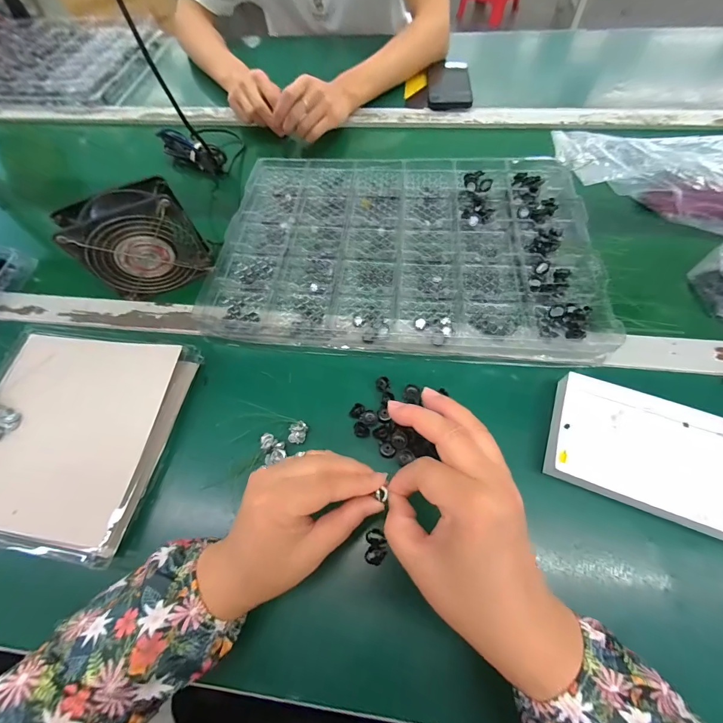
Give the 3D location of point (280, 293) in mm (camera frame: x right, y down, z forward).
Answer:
(-95, -80, 402)

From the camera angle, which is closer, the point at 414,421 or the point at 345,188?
the point at 414,421

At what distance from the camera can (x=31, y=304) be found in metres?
0.445

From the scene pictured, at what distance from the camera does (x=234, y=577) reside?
0.208m

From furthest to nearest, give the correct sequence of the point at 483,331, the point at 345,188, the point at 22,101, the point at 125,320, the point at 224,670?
the point at 22,101, the point at 345,188, the point at 125,320, the point at 483,331, the point at 224,670

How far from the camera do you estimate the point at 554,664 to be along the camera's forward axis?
16.7cm

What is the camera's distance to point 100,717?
205 mm

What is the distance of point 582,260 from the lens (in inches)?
15.32

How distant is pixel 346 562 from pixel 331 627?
48mm

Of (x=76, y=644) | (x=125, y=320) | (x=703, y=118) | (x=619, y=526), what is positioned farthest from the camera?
(x=703, y=118)

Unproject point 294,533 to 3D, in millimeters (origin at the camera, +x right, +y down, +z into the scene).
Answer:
(-41, 104, 205)

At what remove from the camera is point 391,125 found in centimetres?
59.6

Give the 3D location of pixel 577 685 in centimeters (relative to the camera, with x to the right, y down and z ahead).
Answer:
(10.5, 15.7, 16.5)

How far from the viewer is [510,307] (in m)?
0.375

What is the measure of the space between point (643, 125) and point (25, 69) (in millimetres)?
1220

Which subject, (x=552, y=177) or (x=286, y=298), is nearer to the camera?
(x=286, y=298)

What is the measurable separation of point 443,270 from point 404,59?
1.587 feet

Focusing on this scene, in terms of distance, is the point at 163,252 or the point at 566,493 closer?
the point at 566,493

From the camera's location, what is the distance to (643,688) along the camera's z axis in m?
0.176

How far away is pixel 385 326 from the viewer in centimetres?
37.6

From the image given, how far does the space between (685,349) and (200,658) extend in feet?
1.660

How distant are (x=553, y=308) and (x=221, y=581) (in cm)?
38.4

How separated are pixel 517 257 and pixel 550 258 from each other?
1.44 inches
